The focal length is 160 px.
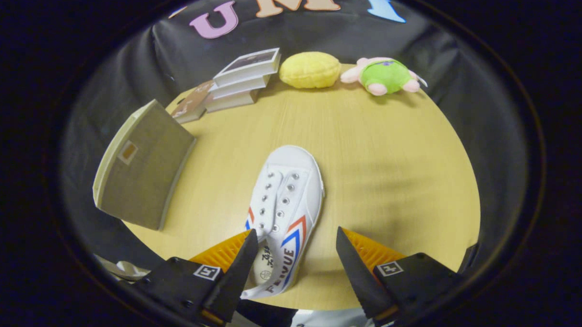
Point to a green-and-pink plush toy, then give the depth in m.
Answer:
[382,76], 0.253 m

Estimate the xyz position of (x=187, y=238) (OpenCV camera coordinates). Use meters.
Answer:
(-0.205, 0.163, 0.225)

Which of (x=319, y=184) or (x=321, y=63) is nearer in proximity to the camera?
(x=319, y=184)

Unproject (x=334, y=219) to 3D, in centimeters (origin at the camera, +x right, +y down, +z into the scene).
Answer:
(6.0, 9.0, 20.1)

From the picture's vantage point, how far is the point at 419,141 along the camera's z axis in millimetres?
234

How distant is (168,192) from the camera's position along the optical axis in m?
0.277

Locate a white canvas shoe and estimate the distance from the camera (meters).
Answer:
(287, 204), 0.181 meters

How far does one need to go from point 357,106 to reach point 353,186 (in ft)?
0.701

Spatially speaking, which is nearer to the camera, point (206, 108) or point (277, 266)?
point (277, 266)

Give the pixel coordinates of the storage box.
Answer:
(141, 167)

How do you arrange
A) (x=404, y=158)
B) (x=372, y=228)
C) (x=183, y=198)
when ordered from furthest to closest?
1. (x=183, y=198)
2. (x=404, y=158)
3. (x=372, y=228)

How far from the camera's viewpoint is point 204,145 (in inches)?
13.72

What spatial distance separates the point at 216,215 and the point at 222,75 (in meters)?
0.378

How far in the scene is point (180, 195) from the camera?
0.929 ft

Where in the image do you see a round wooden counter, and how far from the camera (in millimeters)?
(371,153), 245 millimeters

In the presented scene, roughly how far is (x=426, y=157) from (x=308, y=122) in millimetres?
250

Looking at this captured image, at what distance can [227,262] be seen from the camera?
8.0cm

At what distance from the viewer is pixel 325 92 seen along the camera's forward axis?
0.359 m

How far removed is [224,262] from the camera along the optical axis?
0.259ft

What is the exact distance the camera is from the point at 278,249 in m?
0.153

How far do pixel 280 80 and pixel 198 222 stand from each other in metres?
0.489
